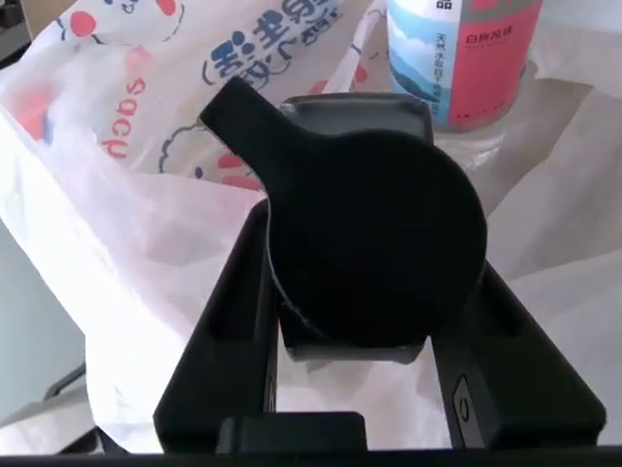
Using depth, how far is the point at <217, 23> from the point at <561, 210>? 21.4cm
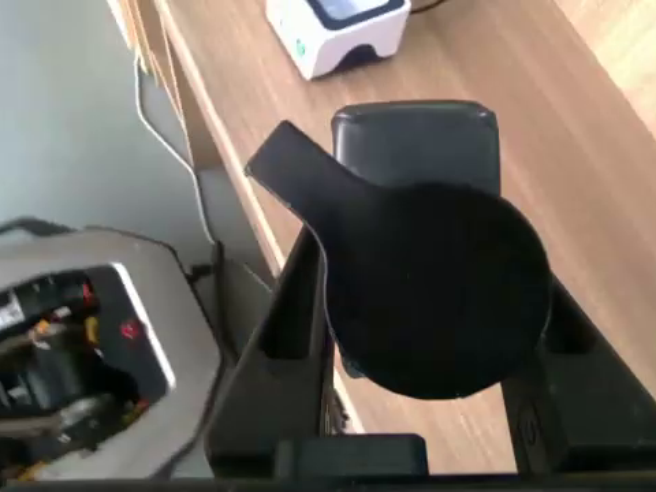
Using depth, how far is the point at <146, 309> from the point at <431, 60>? 65.2cm
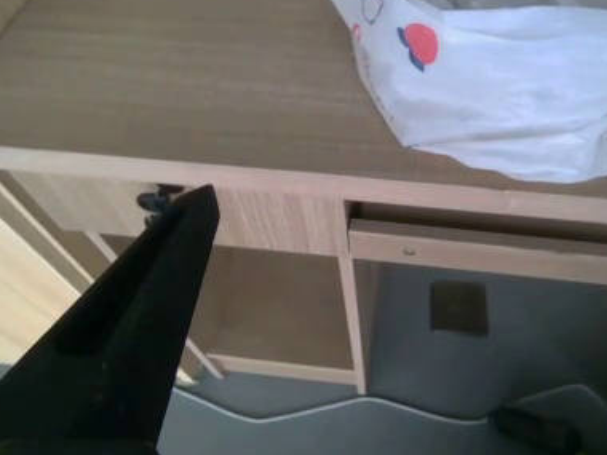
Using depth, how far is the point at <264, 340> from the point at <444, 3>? 67.4cm
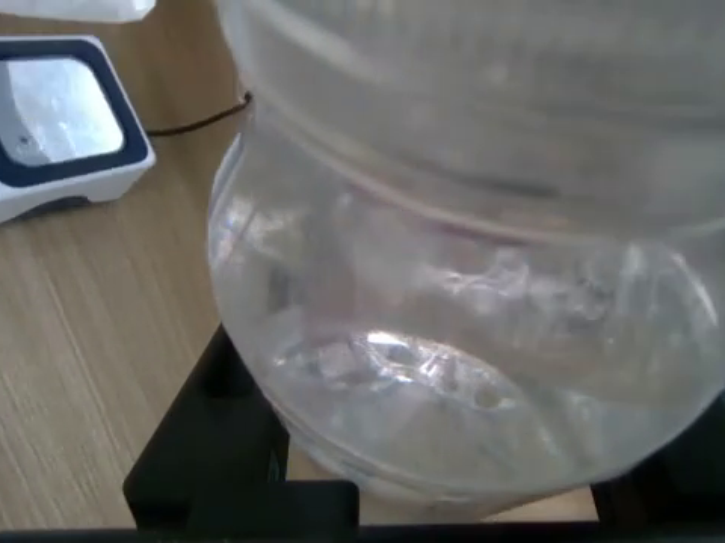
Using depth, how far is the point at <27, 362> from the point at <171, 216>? 15.8cm
